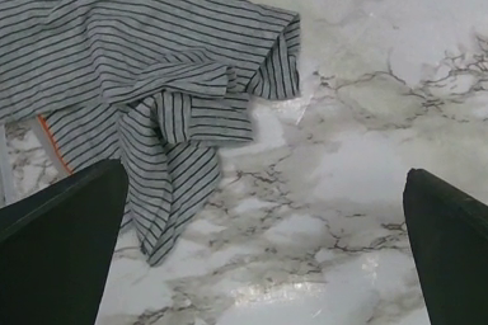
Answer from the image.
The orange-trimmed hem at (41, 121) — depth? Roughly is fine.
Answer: Roughly 15 in.
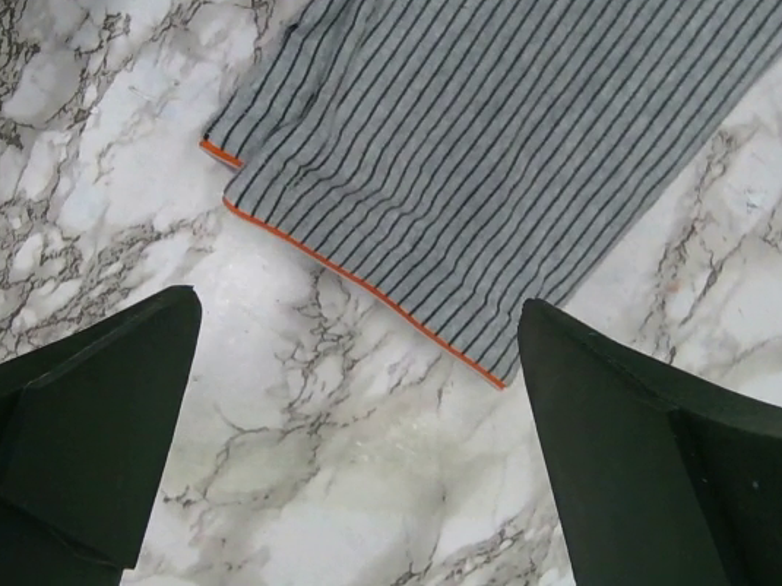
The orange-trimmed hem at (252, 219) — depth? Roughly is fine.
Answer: Roughly 10 in.
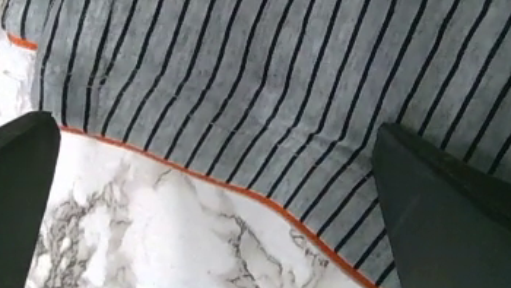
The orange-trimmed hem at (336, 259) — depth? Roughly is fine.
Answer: Roughly 7 in.
